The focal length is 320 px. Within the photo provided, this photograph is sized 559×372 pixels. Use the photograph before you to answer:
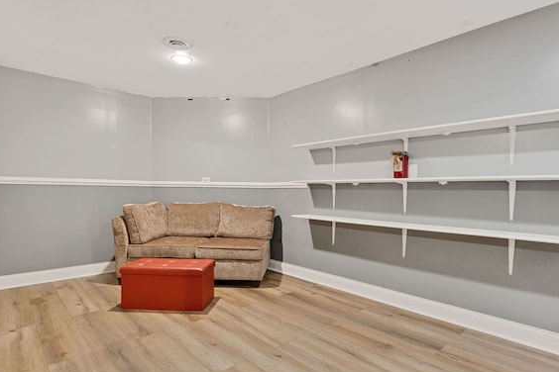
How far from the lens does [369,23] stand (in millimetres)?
2494

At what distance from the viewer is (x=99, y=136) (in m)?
4.13

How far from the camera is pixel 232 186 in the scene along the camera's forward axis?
176 inches

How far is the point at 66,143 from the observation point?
3.88 meters

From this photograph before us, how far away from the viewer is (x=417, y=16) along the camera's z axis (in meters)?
2.38

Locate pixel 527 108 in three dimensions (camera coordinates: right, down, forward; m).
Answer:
(1.81, -0.56, 2.26)

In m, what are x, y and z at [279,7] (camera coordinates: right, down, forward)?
(0.00, -1.29, 2.33)

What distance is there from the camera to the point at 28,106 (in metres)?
3.63

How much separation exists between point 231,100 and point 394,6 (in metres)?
2.69

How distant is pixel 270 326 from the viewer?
2.48 metres

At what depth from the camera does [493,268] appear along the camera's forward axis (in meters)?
2.38

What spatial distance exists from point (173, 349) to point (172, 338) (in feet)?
0.54

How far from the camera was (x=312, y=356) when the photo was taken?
2.04 meters

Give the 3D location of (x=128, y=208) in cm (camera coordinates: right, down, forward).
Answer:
(-172, 26, 368)

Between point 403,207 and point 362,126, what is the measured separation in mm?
973

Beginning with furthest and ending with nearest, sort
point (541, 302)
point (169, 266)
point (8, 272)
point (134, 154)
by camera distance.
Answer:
point (134, 154)
point (8, 272)
point (169, 266)
point (541, 302)

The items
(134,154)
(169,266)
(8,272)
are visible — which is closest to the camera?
(169,266)

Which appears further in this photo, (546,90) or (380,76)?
(380,76)

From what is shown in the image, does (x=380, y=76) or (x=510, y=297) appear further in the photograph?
(x=380, y=76)

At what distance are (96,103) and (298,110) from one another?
2.56 metres

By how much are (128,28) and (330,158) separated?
89.9 inches

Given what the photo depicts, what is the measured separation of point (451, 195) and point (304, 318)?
1612mm

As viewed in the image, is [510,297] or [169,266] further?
[169,266]
